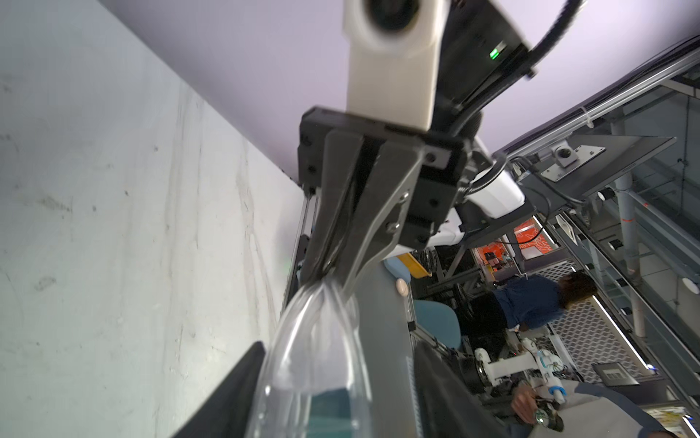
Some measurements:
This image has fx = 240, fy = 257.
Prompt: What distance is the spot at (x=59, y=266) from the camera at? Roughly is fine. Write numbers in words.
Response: twenty-five centimetres

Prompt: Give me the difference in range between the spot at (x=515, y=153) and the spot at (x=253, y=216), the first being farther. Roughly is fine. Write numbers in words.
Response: fifteen centimetres

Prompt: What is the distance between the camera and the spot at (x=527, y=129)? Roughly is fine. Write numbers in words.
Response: sixty-four centimetres

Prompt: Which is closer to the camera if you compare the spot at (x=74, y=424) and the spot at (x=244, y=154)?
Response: the spot at (x=74, y=424)

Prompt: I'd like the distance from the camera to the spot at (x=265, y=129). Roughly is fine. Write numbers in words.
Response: sixty-four centimetres

